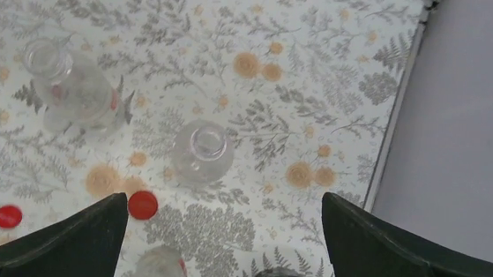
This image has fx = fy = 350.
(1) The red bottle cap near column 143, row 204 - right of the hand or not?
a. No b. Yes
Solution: a
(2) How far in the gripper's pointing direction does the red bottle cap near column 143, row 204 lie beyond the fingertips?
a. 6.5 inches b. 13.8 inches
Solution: a
